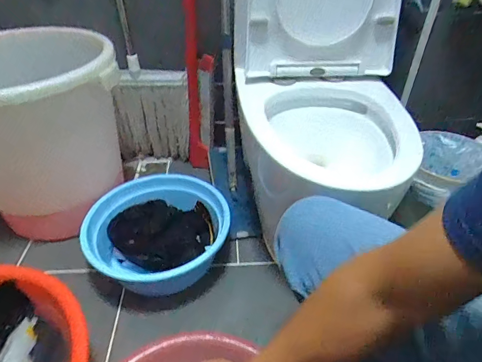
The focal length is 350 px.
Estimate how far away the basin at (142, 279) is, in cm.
93.2
